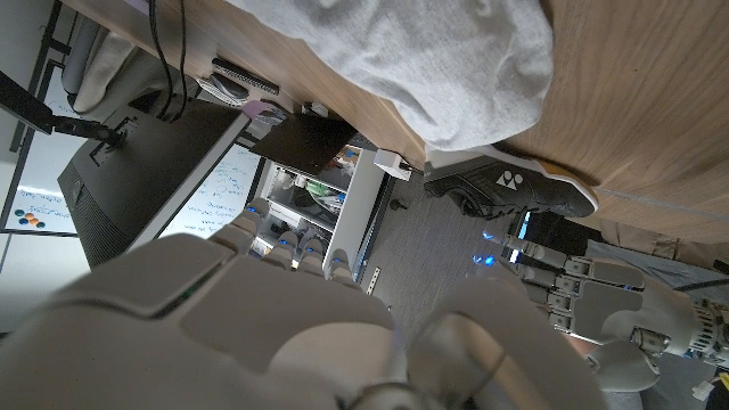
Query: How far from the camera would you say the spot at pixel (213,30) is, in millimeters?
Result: 468 mm or so.
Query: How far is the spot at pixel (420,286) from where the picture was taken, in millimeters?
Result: Around 1957 mm.
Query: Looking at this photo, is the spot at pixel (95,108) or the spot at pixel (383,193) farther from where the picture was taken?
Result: I'd go with the spot at pixel (383,193).
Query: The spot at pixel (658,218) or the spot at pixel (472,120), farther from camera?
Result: The spot at pixel (658,218) is further away.
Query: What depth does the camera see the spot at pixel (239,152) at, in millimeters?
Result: The depth is 1945 mm.
